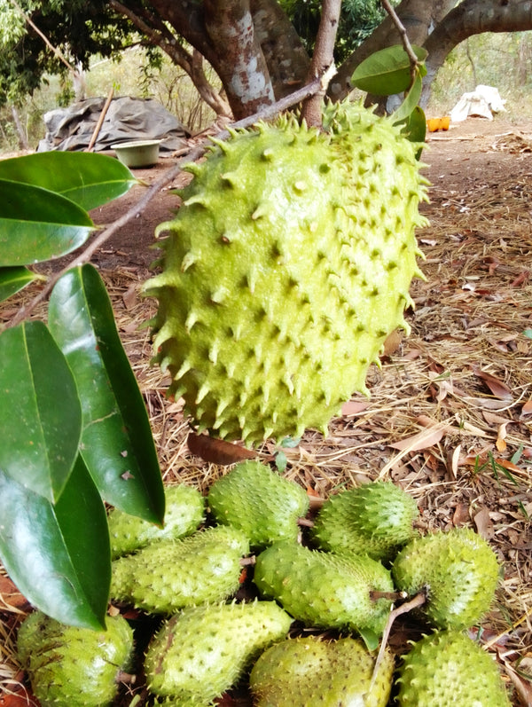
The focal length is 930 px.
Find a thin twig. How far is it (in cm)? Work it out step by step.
Location: (166, 181)
Opposite edges: (6, 325), (328, 72)
Size in the image = √((328 - 6)² + (325 - 72)²) = 410 px
Real size ≈ 22.3 cm
Distance from the camera = focal length · real size / size in the image = 930 · 22.3 / 410 = 50.6 cm
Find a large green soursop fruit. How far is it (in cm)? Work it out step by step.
Location: (285, 271)
Opposite edges: (211, 431), (363, 109)
Size in the image = √((363 - 211)² + (431 - 109)²) = 356 px
Real size ≈ 22.1 cm
Distance from the camera = focal length · real size / size in the image = 930 · 22.1 / 356 = 57.7 cm
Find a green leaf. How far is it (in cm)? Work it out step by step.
Location: (107, 396)
Opposite edges: (70, 271), (143, 517)
Size in the image = √((143 - 70)² + (517 - 271)²) = 257 px
Real size ≈ 13.7 cm
Distance from the camera = focal length · real size / size in the image = 930 · 13.7 / 257 = 49.6 cm
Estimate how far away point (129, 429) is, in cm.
49.6
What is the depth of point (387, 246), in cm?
59.6
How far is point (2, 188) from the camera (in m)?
0.49
